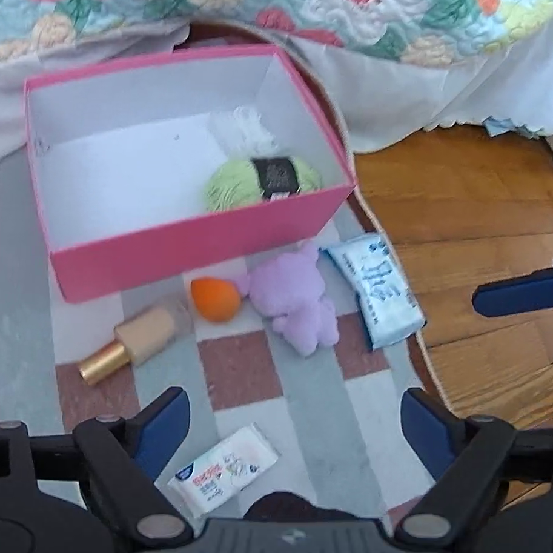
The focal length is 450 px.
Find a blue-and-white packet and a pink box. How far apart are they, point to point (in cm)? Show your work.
Blue-and-white packet: at (392, 314), depth ≈ 47.9 cm
Pink box: at (123, 149), depth ≈ 48.5 cm
Difference in the image plane ≈ 35.8 cm
Depth difference = 48.5 - 47.9 = 0.6 cm
Straight-line distance = √(difference in the image plane² + depth difference²) = √(35.8² + 0.6²) = 35.8 cm
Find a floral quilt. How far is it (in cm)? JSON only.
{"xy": [402, 8], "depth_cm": 40.6}
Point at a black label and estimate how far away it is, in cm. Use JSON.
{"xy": [278, 174], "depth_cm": 44.3}
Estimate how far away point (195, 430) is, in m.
0.385
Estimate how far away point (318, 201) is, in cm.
42.4
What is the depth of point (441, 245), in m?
0.583
